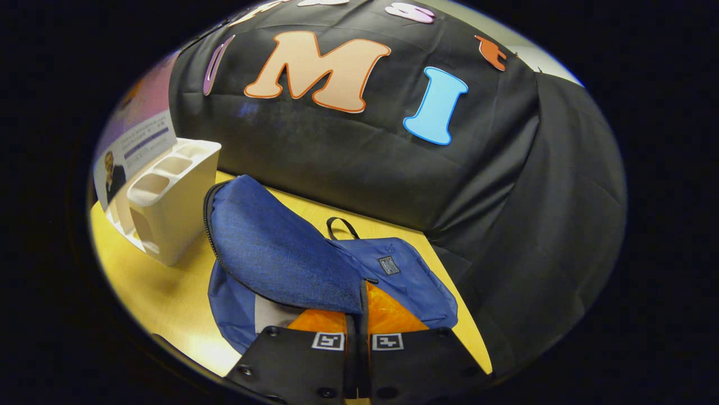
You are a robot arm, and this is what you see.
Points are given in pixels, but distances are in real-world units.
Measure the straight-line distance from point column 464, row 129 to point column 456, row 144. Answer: 0.071m
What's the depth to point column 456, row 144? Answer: 0.508m
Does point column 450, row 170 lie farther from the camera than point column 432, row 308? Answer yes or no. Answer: yes
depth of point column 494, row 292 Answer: 0.552m
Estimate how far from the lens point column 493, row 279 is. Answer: 0.582m
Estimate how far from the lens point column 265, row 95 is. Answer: 0.380m
